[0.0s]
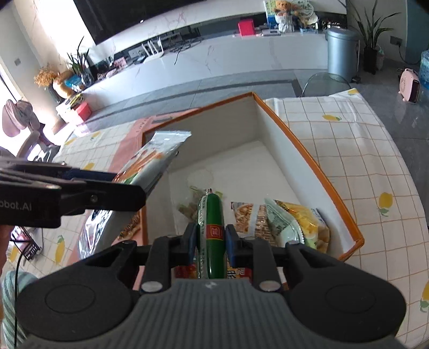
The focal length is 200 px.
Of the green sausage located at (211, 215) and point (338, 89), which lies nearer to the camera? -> The green sausage located at (211, 215)
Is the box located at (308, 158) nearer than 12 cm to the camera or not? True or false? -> False
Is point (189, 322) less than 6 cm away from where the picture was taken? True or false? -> True
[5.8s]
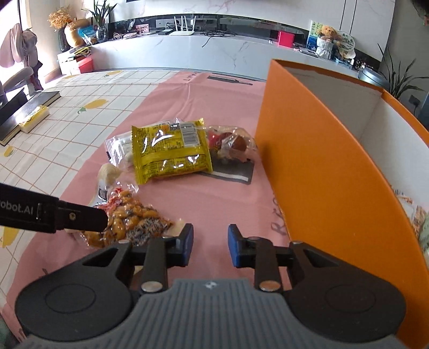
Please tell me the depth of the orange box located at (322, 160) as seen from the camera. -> 12 cm
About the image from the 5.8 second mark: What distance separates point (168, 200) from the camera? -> 20 cm
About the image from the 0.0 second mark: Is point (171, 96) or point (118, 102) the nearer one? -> Point (171, 96)
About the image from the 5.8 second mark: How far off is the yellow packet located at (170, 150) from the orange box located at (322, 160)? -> 15 cm
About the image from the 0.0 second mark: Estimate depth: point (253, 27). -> 128 cm
